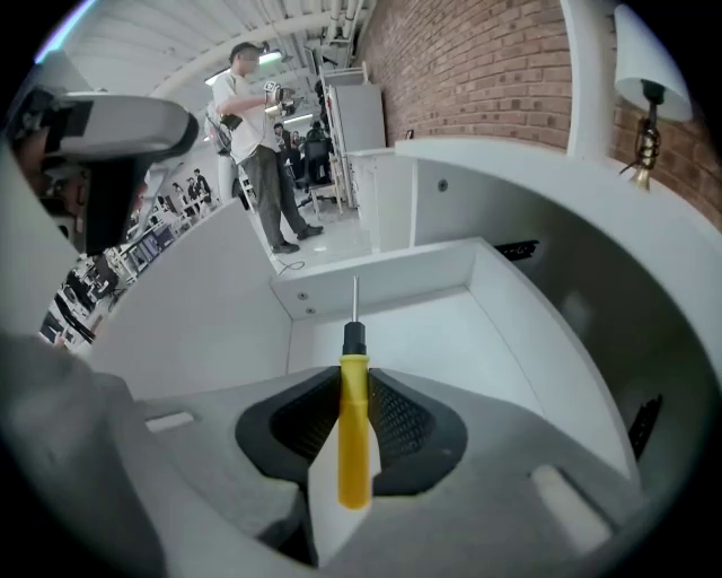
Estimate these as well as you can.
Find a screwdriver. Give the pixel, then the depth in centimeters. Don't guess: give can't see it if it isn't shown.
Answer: (353, 435), 9 cm
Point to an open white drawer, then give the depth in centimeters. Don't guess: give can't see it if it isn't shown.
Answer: (422, 327), 22 cm
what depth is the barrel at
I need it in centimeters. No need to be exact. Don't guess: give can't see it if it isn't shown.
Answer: can't see it
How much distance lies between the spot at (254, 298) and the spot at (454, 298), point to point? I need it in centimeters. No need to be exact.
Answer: 27
